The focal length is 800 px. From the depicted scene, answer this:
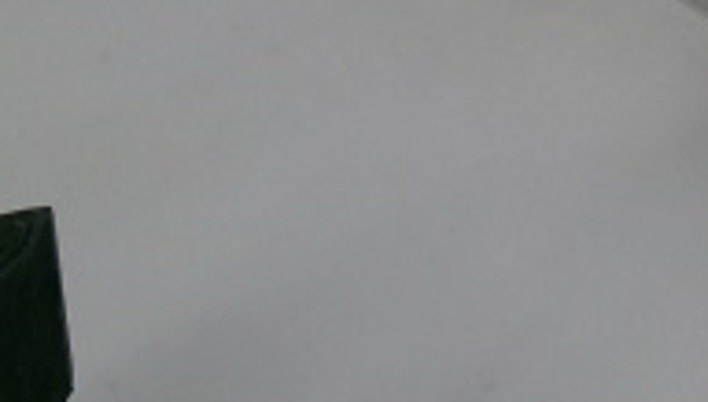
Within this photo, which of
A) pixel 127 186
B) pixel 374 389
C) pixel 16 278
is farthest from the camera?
pixel 127 186

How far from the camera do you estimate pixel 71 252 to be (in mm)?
257

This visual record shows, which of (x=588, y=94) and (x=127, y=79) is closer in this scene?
(x=127, y=79)

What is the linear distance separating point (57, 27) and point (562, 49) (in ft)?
0.688

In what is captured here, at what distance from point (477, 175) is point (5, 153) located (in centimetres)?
16.8

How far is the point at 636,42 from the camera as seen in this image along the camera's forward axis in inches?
14.21

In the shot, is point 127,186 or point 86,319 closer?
point 86,319

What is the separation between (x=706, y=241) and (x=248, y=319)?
16.9 centimetres

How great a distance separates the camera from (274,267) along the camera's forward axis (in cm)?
26.3

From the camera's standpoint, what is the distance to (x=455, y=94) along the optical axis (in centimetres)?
32.5

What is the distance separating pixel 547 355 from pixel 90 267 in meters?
0.148

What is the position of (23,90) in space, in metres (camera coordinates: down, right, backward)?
(-0.040, -0.122, -0.298)

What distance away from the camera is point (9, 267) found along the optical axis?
8.2 centimetres

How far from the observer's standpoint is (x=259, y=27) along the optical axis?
0.336 meters

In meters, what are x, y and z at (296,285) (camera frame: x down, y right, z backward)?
(0.028, -0.018, -0.259)

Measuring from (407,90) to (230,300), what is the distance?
12.0cm

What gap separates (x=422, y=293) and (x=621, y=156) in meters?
0.108

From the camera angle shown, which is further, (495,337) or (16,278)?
(495,337)

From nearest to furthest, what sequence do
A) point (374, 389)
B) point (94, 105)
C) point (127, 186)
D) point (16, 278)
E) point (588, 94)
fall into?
1. point (16, 278)
2. point (374, 389)
3. point (127, 186)
4. point (94, 105)
5. point (588, 94)

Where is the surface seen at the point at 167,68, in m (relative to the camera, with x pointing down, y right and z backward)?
(-0.051, -0.072, -0.315)

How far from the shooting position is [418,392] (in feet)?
0.787

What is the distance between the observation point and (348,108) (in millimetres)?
313

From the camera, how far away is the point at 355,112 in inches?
12.29
